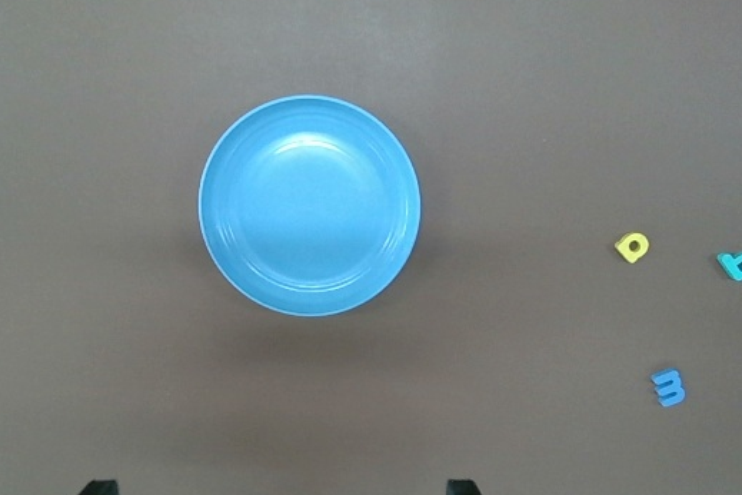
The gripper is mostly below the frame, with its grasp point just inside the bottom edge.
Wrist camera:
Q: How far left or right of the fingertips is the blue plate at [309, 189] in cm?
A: right: 0.1cm
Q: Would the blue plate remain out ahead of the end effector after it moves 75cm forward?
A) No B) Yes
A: A) No
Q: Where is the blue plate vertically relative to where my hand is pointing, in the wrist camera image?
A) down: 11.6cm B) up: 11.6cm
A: B) up: 11.6cm
